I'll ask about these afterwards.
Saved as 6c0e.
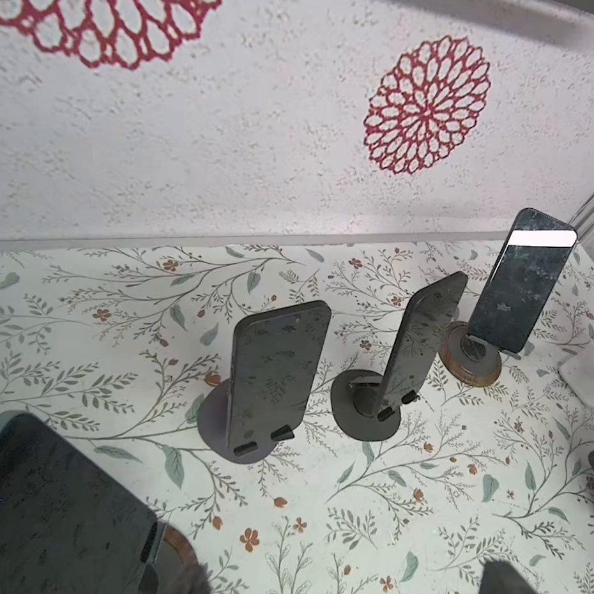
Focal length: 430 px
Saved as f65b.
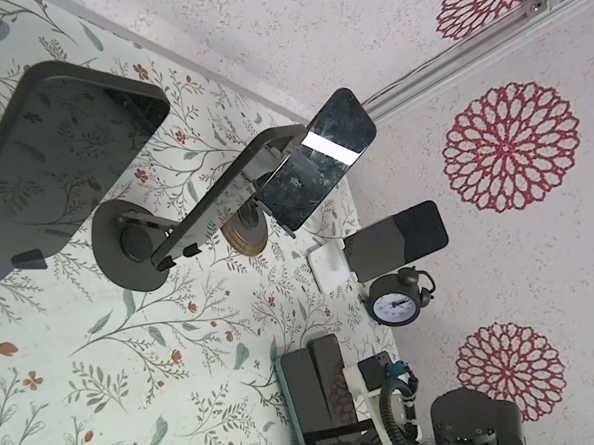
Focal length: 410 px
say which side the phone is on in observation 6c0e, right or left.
Right.

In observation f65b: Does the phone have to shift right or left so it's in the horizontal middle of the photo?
Left.

